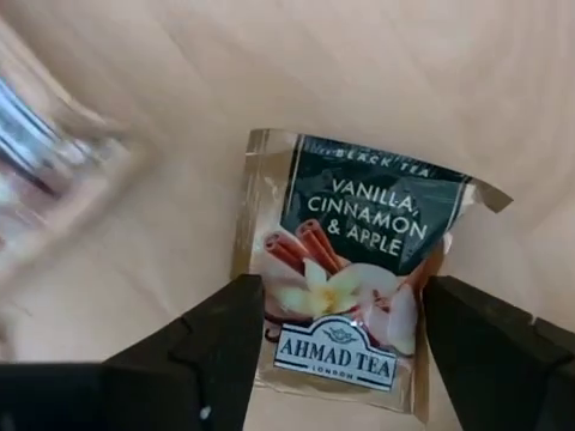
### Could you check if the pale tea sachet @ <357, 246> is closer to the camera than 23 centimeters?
Yes

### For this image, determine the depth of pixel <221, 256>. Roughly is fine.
9 centimeters

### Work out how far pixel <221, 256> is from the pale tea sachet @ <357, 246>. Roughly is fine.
3 centimeters

